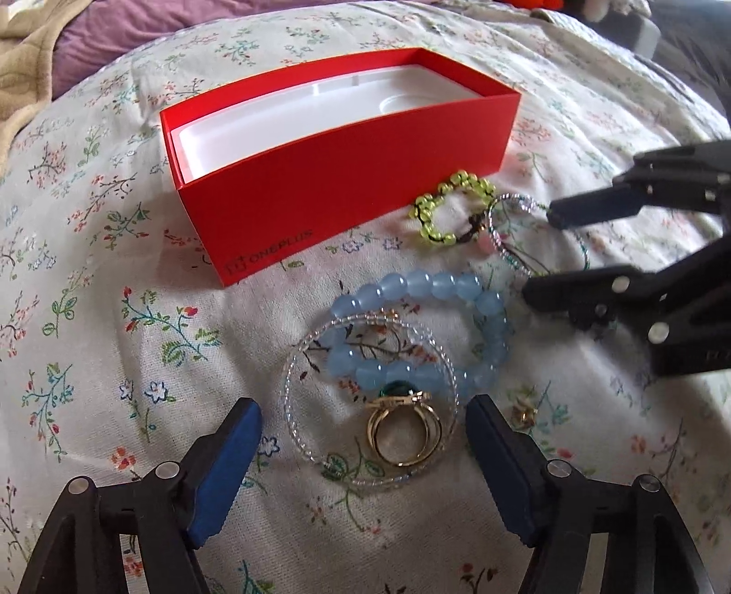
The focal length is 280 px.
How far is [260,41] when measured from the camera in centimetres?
26.5

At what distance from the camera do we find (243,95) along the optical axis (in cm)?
15.5

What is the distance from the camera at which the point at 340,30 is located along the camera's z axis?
29.2 cm

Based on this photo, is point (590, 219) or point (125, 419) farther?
point (590, 219)

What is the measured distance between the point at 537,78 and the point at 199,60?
1.213 feet

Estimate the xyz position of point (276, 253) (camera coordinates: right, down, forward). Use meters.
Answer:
(-0.040, -0.024, 0.146)

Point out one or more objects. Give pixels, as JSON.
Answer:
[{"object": "gold ring", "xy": [404, 432]}, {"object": "clear bead bracelet", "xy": [292, 402]}, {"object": "blue bead bracelet", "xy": [425, 285]}]

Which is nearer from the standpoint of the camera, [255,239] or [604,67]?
[255,239]

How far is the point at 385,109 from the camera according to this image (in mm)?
166

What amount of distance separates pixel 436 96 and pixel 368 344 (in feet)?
0.51

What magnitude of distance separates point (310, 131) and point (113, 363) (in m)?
0.14

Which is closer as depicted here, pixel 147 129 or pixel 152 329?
pixel 152 329

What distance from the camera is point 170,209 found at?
167mm

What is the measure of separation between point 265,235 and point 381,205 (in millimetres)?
59

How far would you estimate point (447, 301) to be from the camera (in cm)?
13.8

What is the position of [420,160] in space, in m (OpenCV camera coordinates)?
(0.026, -0.071, 0.150)

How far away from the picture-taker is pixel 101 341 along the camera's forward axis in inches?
4.59

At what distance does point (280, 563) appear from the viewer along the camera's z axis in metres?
0.08
